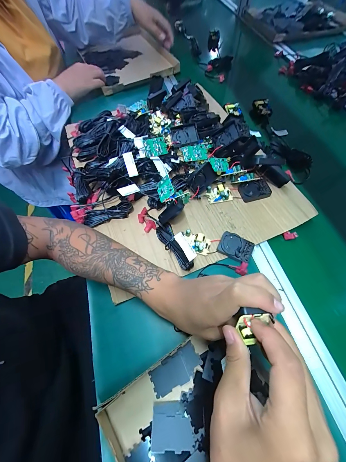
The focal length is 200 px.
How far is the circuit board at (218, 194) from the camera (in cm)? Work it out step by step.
Opposite edges: (206, 195), (230, 191)
Actual size ≈ 5.2 cm
Size in the image = √((230 - 206)² + (195 - 191)²) = 24 px
Depth = focal length × actual size / size in the image = 200 × 5.2 / 24 = 43.3 cm
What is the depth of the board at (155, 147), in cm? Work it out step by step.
Opposite edges: (144, 149), (166, 145)
Actual size ≈ 4.8 cm
Size in the image = √((166 - 144)² + (149 - 145)²) = 22 px
Depth = focal length × actual size / size in the image = 200 × 4.8 / 22 = 43.6 cm
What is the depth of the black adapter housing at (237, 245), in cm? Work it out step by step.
Opposite edges: (219, 240), (251, 255)
Actual size ≈ 6.3 cm
Size in the image = √((251 - 219)² + (255 - 240)²) = 35 px
Depth = focal length × actual size / size in the image = 200 × 6.3 / 35 = 36.0 cm
